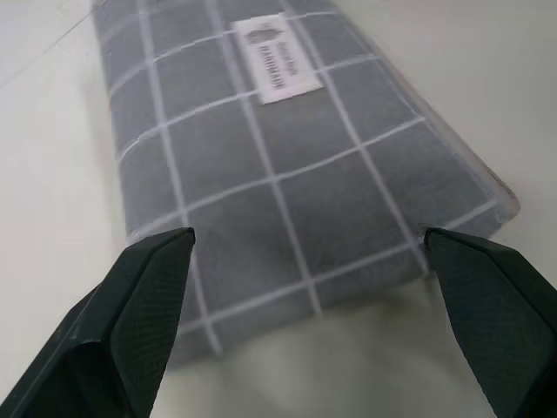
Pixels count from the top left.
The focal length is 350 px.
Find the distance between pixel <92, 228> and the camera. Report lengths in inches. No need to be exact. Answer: The depth is 6 inches.
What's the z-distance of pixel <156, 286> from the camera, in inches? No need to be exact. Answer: It's roughly 3 inches from the lens.
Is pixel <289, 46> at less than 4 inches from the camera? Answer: no
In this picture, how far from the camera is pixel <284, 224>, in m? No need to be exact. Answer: Pixel <284, 224> sits about 0.11 meters away.
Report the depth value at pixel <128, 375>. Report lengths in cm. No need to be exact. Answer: 6 centimeters.
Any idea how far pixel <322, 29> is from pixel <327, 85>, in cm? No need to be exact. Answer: 4 centimeters
